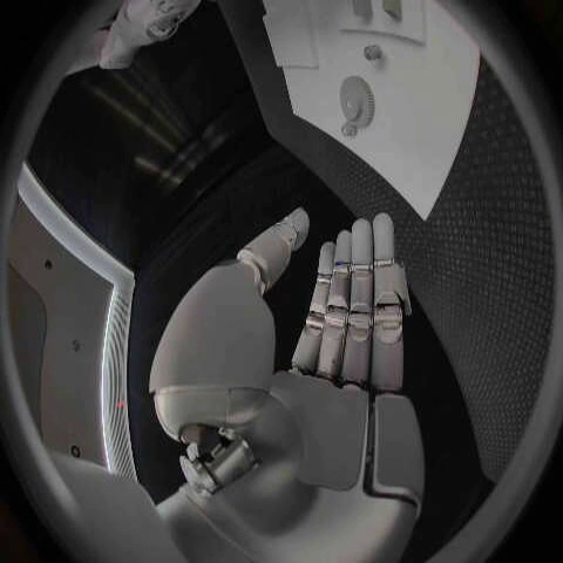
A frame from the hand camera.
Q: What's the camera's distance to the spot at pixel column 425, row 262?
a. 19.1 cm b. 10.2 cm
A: a
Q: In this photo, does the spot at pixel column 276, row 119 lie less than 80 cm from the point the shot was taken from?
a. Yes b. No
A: a
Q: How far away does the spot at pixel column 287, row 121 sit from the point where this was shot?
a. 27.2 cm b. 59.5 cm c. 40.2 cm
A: c
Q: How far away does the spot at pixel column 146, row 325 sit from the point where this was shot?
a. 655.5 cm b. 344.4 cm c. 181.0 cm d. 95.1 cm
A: d
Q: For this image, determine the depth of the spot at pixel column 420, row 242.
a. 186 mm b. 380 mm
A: a
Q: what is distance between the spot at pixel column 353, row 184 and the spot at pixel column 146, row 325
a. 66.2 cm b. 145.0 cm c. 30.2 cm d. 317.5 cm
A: b
